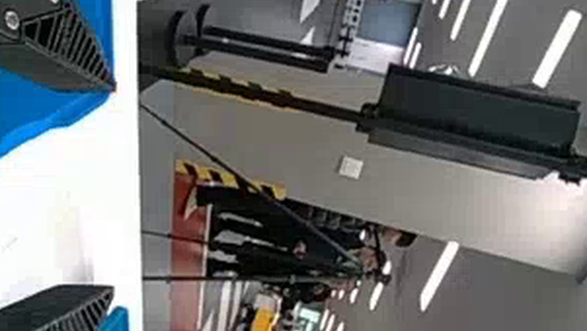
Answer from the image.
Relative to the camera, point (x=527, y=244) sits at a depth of two hundred sixty-four centimetres.
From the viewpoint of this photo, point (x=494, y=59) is five hundred fifty-three centimetres away.
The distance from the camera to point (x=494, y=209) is two hundred fifty-eight centimetres.
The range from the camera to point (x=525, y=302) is three hundred nineteen centimetres.
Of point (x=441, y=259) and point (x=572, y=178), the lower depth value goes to point (x=572, y=178).
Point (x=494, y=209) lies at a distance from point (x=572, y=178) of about ninety-nine centimetres.
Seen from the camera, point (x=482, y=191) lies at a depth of two hundred fifty-four centimetres.
